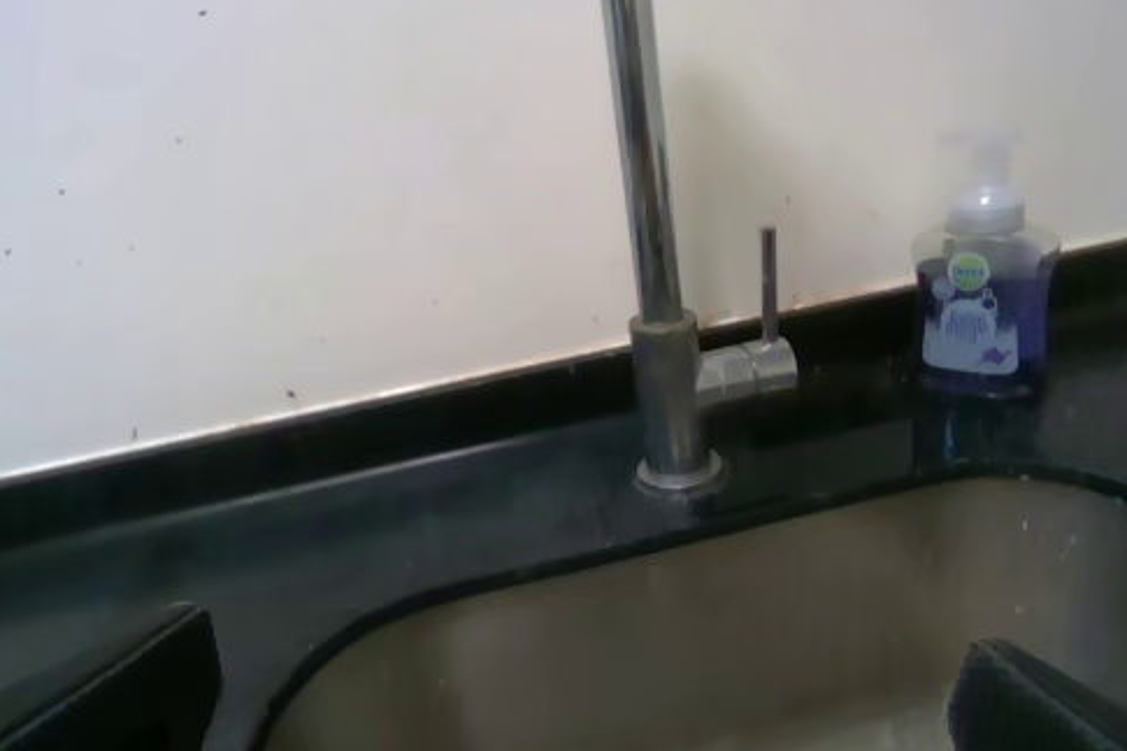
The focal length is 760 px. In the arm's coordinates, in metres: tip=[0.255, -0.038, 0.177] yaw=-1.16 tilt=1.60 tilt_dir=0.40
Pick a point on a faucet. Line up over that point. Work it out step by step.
Faucet: pixel (647, 252)
Where the gripper would land: below the image
Offset right in the image ≈ 0.019 m
Offset up in the image ≈ 0.324 m
Image right, in the arm's axes = (cos(yaw), sin(yaw)) = (cos(-1.16), sin(-1.16)) = (0.399, -0.917)
Image up, in the arm's axes = (-sin(yaw), cos(yaw)) = (0.917, 0.399)
Move = offset right × image right + offset up × image up = 0.019 × (0.399, -0.917) + 0.324 × (0.917, 0.399) = (0.305, 0.112) m
Target = tip + move = (0.255, -0.038) + (0.305, 0.112) = (0.560, 0.074) m
Distance to move = √(0.305² + 0.112²) = 0.325 m
Lined up already (within 0.02 m)? 0.325 ≥ 0.02, so no
